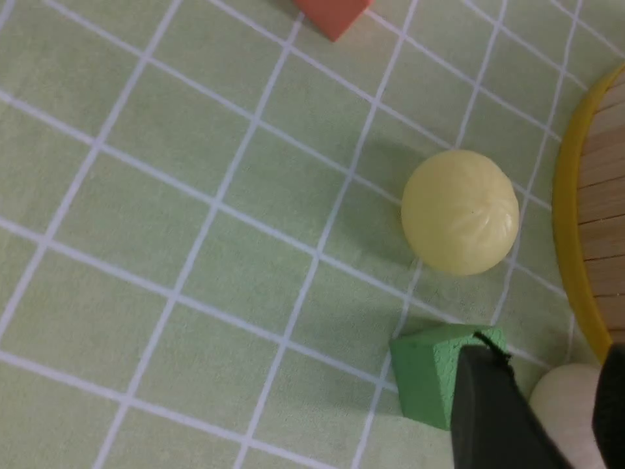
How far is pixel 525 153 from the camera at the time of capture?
31.3cm

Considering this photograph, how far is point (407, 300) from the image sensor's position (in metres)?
0.266

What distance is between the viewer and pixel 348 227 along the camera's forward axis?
260 millimetres

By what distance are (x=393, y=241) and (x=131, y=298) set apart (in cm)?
11.7

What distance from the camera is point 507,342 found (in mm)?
285

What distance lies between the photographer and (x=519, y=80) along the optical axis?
321 mm

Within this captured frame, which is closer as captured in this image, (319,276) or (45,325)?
(45,325)

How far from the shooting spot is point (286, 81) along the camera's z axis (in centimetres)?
26.0

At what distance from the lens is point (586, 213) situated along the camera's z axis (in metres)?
0.292

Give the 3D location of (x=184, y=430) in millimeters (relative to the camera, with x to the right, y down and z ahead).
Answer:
(-47, 73, 218)

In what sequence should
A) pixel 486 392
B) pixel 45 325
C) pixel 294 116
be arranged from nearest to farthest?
pixel 486 392 → pixel 45 325 → pixel 294 116

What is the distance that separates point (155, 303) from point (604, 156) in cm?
22.3

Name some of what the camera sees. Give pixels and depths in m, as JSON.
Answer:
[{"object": "basket wall", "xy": [612, 215], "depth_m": 0.278}, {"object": "off-white bun", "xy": [563, 406], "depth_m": 0.260}]

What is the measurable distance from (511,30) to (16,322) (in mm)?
282

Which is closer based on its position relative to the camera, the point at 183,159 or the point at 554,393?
the point at 183,159

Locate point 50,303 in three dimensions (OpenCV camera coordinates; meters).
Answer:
(-0.091, 0.024, 0.206)

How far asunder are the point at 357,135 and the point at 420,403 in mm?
121

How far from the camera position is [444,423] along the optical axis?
0.226 meters
